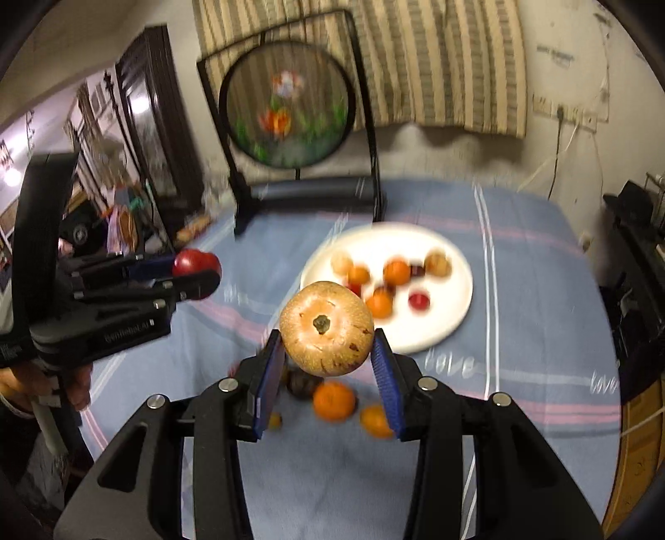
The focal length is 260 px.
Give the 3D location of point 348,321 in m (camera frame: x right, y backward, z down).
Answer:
(0.008, -0.107, 0.022)

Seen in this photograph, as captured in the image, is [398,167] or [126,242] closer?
[398,167]

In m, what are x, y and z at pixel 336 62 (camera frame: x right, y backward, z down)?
(0.013, -0.337, -0.367)

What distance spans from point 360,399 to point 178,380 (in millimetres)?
277

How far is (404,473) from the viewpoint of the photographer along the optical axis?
0.194 meters

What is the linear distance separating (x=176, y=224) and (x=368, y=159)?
147.4 cm

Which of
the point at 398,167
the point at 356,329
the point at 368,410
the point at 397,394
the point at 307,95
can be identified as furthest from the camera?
the point at 398,167

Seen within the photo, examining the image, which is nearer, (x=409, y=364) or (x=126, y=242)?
(x=409, y=364)

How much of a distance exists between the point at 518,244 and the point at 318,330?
44.9 cm

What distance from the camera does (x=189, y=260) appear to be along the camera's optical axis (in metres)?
0.174

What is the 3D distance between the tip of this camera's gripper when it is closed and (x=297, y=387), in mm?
187

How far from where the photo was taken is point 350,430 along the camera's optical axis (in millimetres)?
246

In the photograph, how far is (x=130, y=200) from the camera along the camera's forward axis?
1.492 metres

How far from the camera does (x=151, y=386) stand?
31.6cm

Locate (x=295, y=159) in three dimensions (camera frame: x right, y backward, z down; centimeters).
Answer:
(-7.3, -50.7, -23.8)

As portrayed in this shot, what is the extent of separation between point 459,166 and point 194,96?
1.544m

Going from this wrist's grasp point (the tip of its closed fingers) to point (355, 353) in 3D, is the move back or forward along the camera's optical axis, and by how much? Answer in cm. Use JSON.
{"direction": "back", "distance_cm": 2.6}

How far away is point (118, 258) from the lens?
0.511 feet

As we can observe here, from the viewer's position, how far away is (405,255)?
427 mm

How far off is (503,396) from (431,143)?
1.121 meters

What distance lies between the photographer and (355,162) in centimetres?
116.3

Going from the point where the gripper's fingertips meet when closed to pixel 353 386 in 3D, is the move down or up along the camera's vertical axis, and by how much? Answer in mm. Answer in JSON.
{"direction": "down", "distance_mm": 103}

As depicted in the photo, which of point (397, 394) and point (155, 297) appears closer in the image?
point (397, 394)

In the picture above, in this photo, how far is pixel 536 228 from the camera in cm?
39.2

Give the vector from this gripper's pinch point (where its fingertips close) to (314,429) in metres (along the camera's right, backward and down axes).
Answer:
(-0.018, -0.125, 0.146)

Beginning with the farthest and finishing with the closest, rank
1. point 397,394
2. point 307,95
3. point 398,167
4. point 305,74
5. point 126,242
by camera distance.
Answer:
point 126,242, point 398,167, point 307,95, point 305,74, point 397,394

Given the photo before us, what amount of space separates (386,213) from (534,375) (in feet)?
1.404
